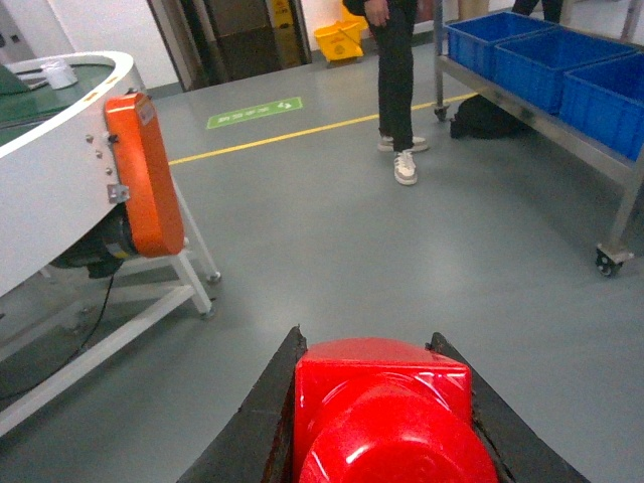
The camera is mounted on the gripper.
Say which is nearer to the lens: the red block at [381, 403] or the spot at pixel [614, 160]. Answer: red block at [381, 403]
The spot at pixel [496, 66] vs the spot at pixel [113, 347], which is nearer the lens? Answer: spot at pixel [113, 347]
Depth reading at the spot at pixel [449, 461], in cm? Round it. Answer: 6
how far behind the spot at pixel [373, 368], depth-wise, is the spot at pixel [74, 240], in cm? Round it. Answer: 88
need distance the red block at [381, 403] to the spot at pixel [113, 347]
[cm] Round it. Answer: 145
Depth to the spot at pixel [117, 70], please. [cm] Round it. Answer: 127
